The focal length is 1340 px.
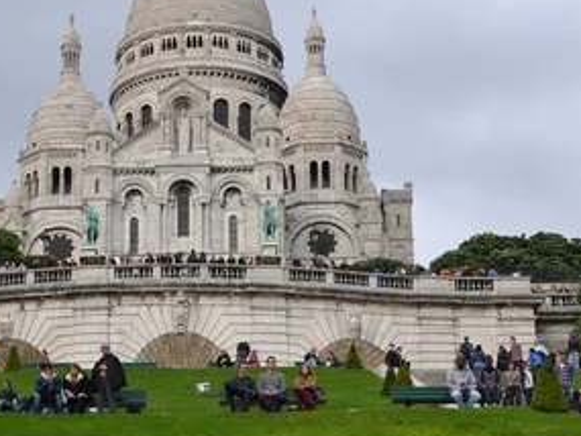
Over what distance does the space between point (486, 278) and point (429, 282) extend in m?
2.23

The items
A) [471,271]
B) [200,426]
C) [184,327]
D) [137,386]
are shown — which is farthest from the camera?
[471,271]

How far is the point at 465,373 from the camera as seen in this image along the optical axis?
87.9ft

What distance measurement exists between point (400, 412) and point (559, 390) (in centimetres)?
305

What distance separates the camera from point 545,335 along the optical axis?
49694mm

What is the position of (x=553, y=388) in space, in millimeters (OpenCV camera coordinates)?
(4565, 2961, 23767)

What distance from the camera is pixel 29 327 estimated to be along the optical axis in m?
43.4

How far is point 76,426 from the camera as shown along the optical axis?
21.5 m

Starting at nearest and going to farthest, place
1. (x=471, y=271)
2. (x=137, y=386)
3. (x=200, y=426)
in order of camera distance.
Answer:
(x=200, y=426) < (x=137, y=386) < (x=471, y=271)

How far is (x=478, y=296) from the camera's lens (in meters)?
46.5

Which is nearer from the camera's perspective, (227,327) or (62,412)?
(62,412)

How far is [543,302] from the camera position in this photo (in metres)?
49.6

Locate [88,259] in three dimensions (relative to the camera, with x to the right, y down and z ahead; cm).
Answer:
(-742, 154, 4884)

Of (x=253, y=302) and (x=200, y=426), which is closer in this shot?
(x=200, y=426)

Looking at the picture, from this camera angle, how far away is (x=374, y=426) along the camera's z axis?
20909 millimetres

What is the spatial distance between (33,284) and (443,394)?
2086 cm

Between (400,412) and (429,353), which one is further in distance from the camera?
(429,353)

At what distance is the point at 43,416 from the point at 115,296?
1994 cm

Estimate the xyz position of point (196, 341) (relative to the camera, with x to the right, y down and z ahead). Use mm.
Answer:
(-2986, 3925, 42546)

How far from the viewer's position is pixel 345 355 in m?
44.7

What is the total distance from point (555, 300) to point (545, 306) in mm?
790

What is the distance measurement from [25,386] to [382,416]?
13782mm

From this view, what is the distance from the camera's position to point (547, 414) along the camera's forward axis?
2328 cm
